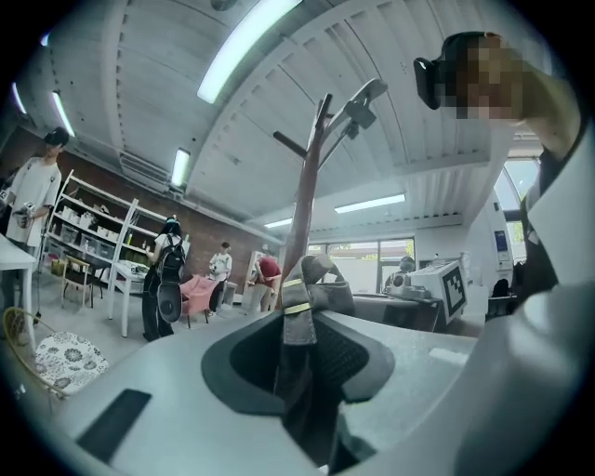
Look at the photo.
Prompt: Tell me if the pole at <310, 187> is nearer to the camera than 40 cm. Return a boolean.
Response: true

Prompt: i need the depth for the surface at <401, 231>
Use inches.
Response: about 118.0 in

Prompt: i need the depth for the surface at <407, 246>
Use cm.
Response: about 293.7 cm

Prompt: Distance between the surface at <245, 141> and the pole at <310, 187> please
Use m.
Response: about 2.134 m

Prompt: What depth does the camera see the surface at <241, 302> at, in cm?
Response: about 411.2 cm

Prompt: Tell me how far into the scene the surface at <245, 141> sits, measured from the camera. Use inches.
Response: about 68.2 in

